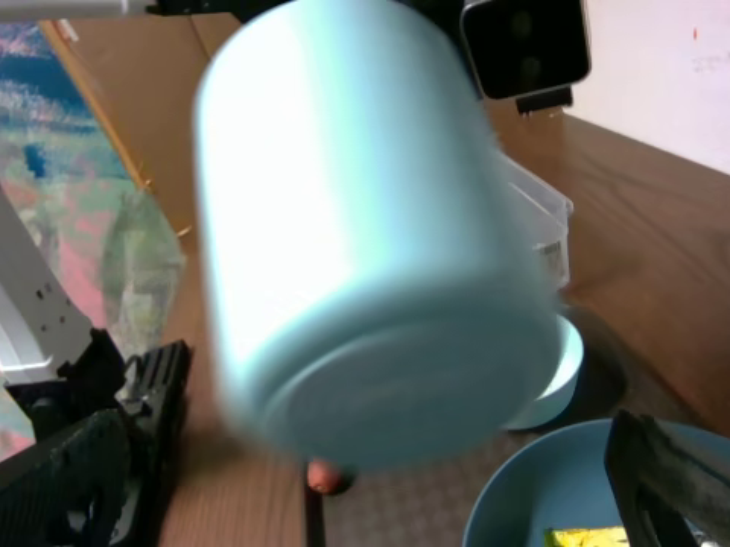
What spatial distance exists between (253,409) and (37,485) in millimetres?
32

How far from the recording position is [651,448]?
3.23 inches

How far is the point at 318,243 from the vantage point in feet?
0.25

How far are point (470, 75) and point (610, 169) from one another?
2.009 ft

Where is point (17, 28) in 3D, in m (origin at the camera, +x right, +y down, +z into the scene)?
(-0.581, -0.411, 0.805)

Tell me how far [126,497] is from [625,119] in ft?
2.74

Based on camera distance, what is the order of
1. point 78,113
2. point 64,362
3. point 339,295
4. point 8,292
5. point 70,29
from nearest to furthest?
point 339,295, point 8,292, point 64,362, point 70,29, point 78,113

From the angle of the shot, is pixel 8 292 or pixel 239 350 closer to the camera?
pixel 239 350

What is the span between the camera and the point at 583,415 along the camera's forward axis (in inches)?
15.79

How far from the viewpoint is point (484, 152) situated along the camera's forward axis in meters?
0.09

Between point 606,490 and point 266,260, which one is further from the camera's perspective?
point 606,490

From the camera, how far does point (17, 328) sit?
374mm

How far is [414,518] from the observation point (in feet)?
1.23

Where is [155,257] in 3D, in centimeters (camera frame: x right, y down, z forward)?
(-44.7, -3.4, 104.5)

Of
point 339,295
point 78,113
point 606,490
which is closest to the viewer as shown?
point 339,295

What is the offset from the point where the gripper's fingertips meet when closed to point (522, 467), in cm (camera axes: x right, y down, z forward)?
(10.7, 9.5, 23.6)

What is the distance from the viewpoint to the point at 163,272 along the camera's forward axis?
1.06 metres

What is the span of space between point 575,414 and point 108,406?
1.366 ft

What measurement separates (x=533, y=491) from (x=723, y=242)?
14.27 inches

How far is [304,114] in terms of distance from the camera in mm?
89

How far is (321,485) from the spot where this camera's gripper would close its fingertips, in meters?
0.35

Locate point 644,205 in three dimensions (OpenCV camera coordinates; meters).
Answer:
(0.346, -0.084, 0.614)

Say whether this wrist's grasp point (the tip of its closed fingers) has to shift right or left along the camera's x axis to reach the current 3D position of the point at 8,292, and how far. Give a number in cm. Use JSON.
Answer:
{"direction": "left", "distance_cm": 26.5}

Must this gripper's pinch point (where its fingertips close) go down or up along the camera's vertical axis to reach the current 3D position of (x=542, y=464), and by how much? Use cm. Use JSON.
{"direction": "down", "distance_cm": 9.5}

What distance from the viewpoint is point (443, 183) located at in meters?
0.08

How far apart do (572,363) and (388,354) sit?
376mm
